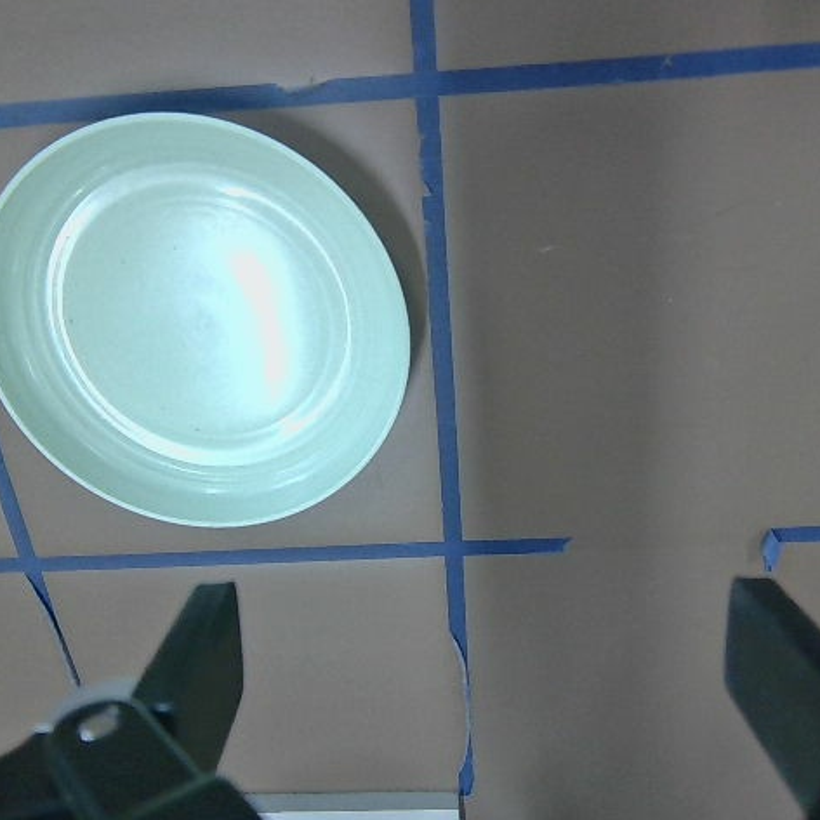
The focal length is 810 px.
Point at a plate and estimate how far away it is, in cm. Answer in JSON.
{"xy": [191, 325], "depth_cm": 38.1}
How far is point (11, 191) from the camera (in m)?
0.338
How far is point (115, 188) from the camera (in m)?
0.351
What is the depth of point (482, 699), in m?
0.485
